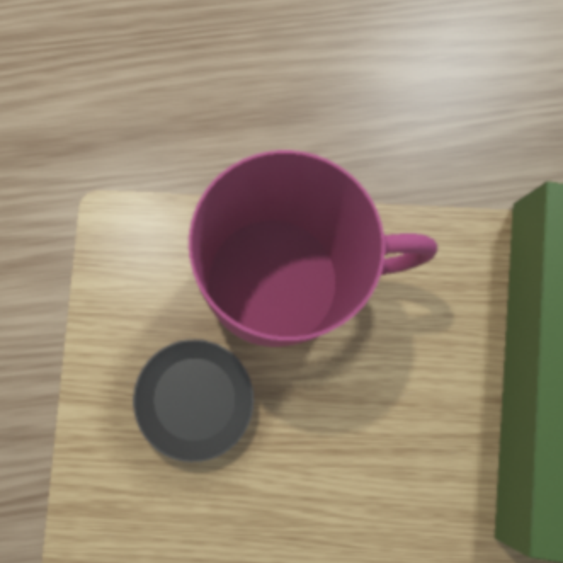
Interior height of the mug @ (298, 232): 8.9 cm
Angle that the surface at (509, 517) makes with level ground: 90 degrees
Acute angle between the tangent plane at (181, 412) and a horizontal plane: 0 degrees
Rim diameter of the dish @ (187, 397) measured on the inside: 6.8 cm
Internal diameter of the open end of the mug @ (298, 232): 8.8 cm
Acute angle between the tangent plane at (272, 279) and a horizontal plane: 0 degrees
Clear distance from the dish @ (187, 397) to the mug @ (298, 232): 1.0 cm
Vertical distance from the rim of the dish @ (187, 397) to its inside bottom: 1.1 cm
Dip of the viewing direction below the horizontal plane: 77 degrees
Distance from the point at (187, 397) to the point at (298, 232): 12.4 cm
